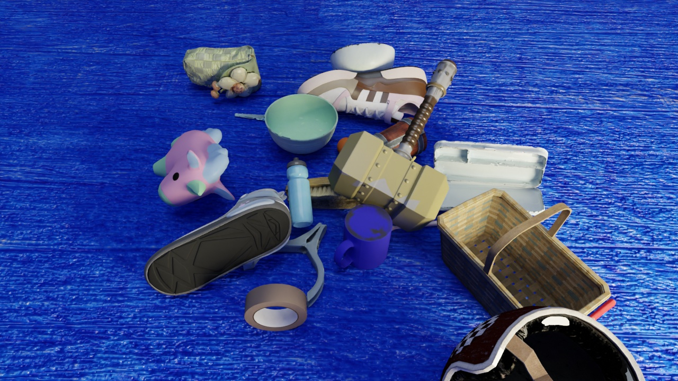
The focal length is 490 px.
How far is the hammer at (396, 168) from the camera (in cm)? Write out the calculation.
Opposite edges: (434, 70), (434, 219)
Physical span parallel to the image plane ≈ 27.1 cm
Span in pixels = 219 - 70 = 149 px
Depth = focal length × physical span / span in pixels = 490 × 27.1 / 149 = 89.1 cm
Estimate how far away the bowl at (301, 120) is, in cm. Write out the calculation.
Opposite edges: (264, 120), (338, 120)
Physical span parallel to the image plane ≈ 15.6 cm
Span in pixels = 338 - 264 = 74 px
Depth = focal length × physical span / span in pixels = 490 × 15.6 / 74 = 103.3 cm
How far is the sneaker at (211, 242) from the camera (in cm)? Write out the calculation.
Opposite edges: (151, 286), (287, 206)
Physical span parallel to the image plane ≈ 27.3 cm
Span in pixels = √((287 - 151)² + (286 - 206)²) = 158 px
Depth = focal length × physical span / span in pixels = 490 × 27.3 / 158 = 84.7 cm
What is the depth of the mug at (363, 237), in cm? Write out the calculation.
Opposite edges: (363, 204), (363, 269)
Physical span parallel to the image plane ≈ 11.1 cm
Span in pixels = 269 - 204 = 65 px
Depth = focal length × physical span / span in pixels = 490 × 11.1 / 65 = 83.7 cm
